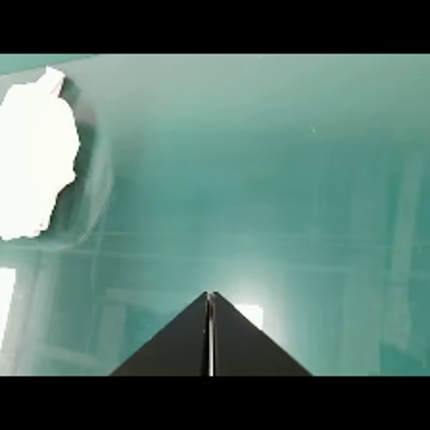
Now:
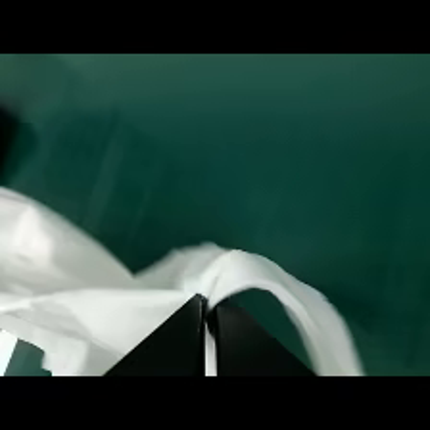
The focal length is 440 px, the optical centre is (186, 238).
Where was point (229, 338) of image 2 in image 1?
on the gripper
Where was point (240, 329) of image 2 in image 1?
on the gripper
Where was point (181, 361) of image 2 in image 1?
on the gripper
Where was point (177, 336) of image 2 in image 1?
on the gripper
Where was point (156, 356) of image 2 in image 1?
on the gripper
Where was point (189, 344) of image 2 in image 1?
on the gripper
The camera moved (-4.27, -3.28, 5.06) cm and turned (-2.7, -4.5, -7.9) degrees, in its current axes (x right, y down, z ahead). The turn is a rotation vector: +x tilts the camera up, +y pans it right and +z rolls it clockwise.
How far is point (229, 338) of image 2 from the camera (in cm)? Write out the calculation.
Match in image 1: it moves with the camera, so can't triangulate
Depth ≈ 12.7 cm
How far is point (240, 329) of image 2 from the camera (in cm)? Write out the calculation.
Match in image 1: it moves with the camera, so can't triangulate
Depth ≈ 13.2 cm
